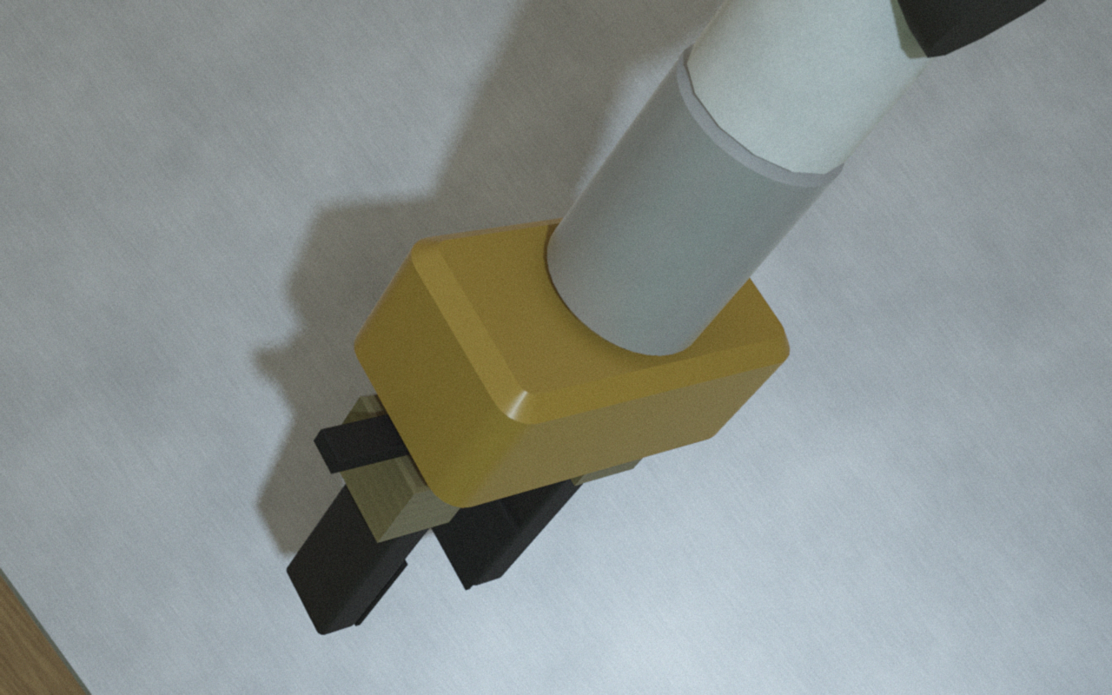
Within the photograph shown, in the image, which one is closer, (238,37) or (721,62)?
(721,62)

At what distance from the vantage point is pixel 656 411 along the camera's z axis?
1.326ft

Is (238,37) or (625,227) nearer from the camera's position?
(625,227)

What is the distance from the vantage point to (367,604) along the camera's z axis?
0.466m

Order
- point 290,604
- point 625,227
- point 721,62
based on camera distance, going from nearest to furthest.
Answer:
point 721,62 < point 625,227 < point 290,604

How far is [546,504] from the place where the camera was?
1.555 ft

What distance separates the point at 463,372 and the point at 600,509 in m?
0.246

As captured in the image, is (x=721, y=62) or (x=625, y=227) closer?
(x=721, y=62)

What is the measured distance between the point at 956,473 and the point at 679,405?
24.4 centimetres

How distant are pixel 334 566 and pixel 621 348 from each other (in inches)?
4.65

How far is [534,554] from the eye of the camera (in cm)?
60.6

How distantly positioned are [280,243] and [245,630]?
14.3 cm

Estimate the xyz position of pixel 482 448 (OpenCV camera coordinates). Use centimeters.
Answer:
(-1.7, 2.3, 37.5)

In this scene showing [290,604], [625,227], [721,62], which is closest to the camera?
[721,62]

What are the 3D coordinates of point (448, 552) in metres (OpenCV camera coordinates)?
(-0.033, 0.063, 0.508)

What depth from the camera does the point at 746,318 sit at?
1.376ft

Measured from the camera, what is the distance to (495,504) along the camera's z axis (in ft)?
1.594

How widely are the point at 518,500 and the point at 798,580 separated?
0.170 meters

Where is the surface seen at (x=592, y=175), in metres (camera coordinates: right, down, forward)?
(0.014, -0.066, 0.628)

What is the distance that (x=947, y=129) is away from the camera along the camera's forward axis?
2.094 feet

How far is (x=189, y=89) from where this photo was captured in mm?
624

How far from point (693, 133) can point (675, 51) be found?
0.299m

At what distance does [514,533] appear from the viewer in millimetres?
482
